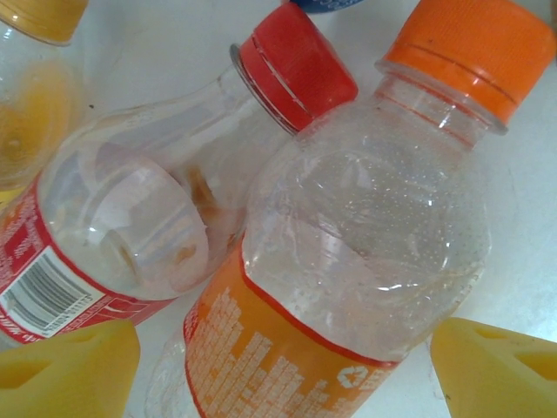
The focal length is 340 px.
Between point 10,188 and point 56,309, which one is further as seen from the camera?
point 10,188

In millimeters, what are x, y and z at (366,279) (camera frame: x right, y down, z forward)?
(18, 15, 72)

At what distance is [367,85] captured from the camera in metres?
0.11

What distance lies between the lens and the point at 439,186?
74mm

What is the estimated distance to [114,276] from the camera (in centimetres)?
9.1

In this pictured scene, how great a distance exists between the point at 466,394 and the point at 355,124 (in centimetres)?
6.7

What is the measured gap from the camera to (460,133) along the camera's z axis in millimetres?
75

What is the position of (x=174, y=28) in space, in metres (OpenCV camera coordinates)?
(-0.041, -0.071, 0.133)

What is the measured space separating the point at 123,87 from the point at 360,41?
0.333ft

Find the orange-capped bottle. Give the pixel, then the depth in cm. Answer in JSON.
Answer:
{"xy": [374, 235], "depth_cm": 7.3}

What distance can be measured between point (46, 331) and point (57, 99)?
98mm

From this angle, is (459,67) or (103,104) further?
(103,104)

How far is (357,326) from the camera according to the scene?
0.234 feet

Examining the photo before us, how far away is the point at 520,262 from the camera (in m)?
0.10

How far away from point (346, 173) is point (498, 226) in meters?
0.06

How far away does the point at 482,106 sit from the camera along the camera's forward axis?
2.76 inches

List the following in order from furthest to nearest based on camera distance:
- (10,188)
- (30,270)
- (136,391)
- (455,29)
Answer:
(136,391) → (10,188) → (30,270) → (455,29)

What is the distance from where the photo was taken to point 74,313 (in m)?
0.10
